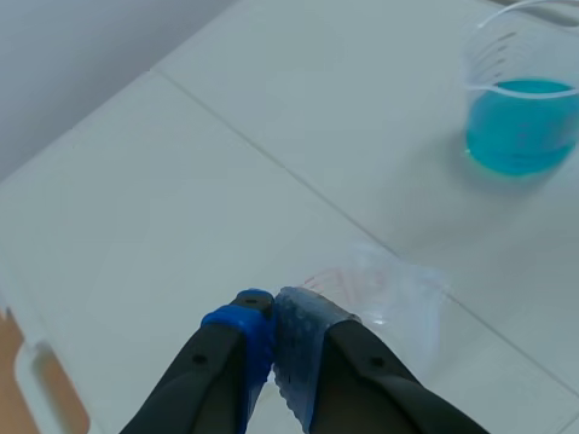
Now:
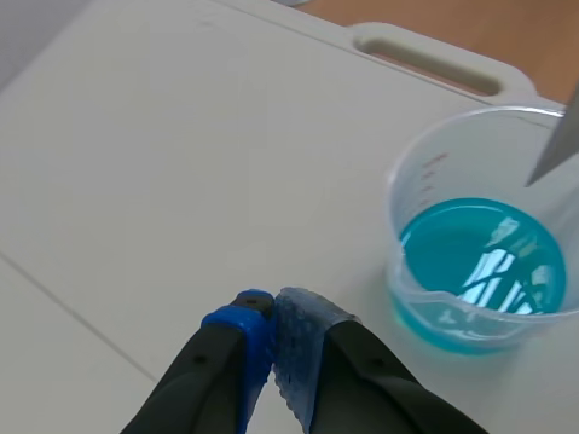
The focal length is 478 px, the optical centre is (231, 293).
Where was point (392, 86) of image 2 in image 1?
[492, 14]
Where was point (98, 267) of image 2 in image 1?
[262, 111]
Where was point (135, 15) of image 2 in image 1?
out of view
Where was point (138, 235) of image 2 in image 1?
[292, 94]
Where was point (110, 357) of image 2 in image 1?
[262, 159]
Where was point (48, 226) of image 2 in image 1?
[232, 87]
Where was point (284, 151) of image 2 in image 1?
[403, 51]
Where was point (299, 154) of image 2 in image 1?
[413, 53]
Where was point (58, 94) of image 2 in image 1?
[249, 12]
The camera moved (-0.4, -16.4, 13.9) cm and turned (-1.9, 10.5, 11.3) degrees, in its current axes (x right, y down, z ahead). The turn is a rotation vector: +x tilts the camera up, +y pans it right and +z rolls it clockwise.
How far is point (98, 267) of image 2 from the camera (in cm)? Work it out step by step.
Match in image 1: (262, 111)
Lens distortion: small
With the camera's turn undone = (262, 111) rotated by (1.9, -10.5, -11.3) degrees = (136, 96)
Disparity in y = 96 − 267 = -171 px
Pixels from centre = 96 − 293 = -197 px
Depth = (focal length × move down − pixels from centre × move ahead) / disparity = (478 × (-16.4) − (-197) × 13.9) / (-171) = (-7839.2 − (-2738.3)) / (-171) = -5100.9 / (-171) = 29.8 cm
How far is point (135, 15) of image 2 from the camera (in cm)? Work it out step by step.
Match in image 1: out of view, so can't triangulate
Depth by eye ≈ 38.2 cm
